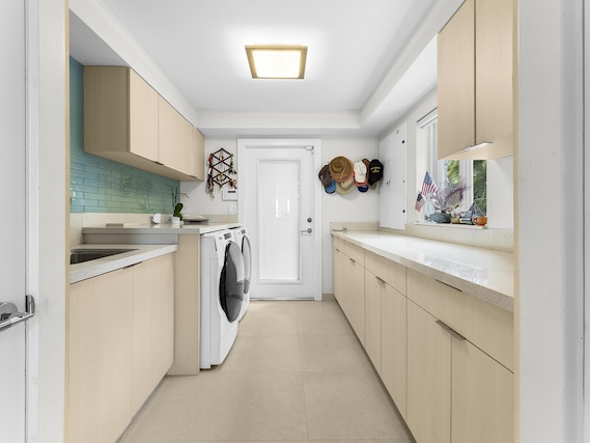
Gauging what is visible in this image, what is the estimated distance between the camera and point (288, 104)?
130 inches

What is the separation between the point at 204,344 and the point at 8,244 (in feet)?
5.36

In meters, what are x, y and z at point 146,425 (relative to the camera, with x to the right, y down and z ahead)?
(-0.75, 1.04, 1.54)

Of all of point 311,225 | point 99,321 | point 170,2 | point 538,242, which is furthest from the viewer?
point 311,225

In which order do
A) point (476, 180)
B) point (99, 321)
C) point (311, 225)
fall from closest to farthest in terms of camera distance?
point (99, 321), point (476, 180), point (311, 225)

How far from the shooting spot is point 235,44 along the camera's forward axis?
85.2 inches

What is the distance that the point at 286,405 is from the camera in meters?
1.72

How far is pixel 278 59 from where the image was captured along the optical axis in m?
2.33

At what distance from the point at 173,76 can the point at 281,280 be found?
2531 mm

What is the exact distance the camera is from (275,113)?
3.50m

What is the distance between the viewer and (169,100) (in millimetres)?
2718

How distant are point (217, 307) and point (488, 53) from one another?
203 centimetres

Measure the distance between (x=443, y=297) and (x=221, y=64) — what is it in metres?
2.32

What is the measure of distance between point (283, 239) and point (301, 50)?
2.27 meters

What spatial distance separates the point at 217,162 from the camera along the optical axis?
3823 millimetres

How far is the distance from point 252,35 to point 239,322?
2.41 meters

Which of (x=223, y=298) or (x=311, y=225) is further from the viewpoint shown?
(x=311, y=225)

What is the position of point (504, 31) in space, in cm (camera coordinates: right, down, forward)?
(80, -73, 121)

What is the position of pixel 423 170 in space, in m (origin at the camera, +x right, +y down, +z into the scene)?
(1.19, -0.47, 2.91)

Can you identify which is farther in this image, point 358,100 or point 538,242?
point 358,100

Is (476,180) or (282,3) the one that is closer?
(282,3)

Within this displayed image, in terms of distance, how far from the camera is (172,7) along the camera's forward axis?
69.6 inches

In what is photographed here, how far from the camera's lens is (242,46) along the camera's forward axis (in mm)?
2190
